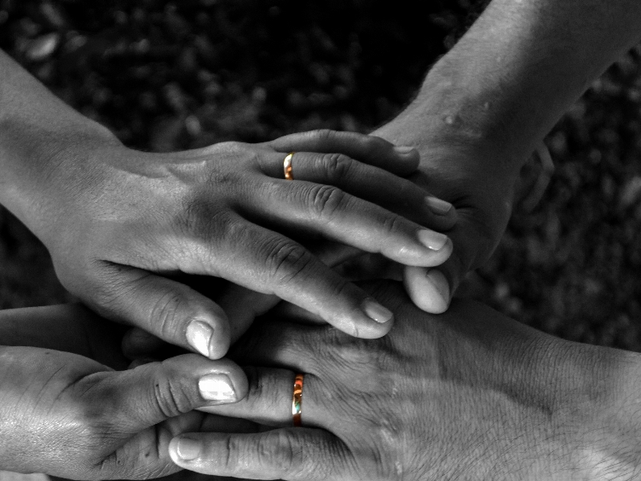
- So how long's the gold wedding ring @ (297, 399), in cm? Answer in JSON.
- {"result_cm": 2.1}
